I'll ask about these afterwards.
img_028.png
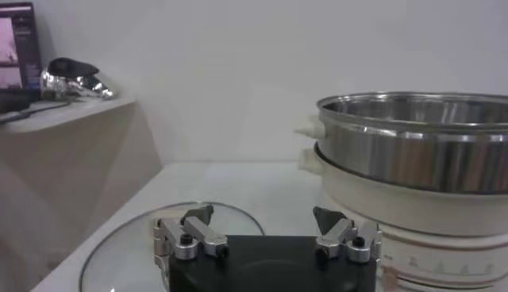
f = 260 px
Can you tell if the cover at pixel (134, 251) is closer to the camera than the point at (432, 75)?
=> Yes
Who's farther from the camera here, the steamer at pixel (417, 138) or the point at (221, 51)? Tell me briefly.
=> That would be the point at (221, 51).
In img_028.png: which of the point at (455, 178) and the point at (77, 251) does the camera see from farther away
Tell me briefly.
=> The point at (77, 251) is further.
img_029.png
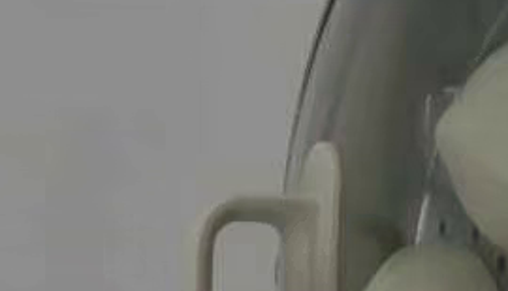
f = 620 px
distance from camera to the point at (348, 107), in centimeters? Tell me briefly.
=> Estimated at 30.1 centimeters.
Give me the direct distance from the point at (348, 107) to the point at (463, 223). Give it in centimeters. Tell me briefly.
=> Looks like 7.6 centimeters.
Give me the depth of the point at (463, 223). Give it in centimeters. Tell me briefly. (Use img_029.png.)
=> 30.1 centimeters or so.
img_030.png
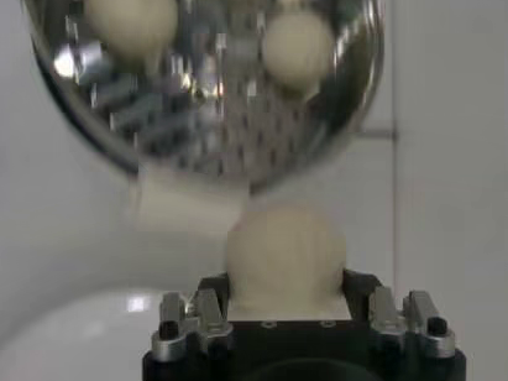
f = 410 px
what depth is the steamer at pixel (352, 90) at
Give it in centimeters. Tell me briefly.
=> The depth is 37.1 centimeters.
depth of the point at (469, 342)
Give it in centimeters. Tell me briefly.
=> The camera is 48.5 centimeters from the point at (469, 342).
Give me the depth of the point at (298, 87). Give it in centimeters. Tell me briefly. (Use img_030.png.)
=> It's about 39.2 centimeters away.
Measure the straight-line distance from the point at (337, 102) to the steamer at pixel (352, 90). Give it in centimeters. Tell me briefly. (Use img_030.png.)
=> Straight line: 1.9 centimeters.
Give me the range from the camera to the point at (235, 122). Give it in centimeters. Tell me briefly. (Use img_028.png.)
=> 75.2 centimeters.
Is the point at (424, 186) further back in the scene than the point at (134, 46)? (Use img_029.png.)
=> No
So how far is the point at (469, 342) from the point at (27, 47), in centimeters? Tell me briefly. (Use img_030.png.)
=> I get 63.0 centimeters.
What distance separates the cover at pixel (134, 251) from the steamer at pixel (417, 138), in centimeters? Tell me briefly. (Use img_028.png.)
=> Roughly 45.0 centimeters in a straight line.
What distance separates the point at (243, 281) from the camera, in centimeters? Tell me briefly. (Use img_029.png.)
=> The camera is 51.9 centimeters from the point at (243, 281).
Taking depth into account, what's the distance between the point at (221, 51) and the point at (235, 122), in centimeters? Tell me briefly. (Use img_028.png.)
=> They're about 19.7 centimeters apart.
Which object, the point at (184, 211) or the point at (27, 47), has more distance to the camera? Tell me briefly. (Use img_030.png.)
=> the point at (27, 47)
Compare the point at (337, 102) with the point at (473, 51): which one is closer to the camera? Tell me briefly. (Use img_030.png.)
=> The point at (337, 102), I think.
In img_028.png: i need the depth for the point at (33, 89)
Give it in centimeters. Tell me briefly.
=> It's about 72.8 centimeters away.
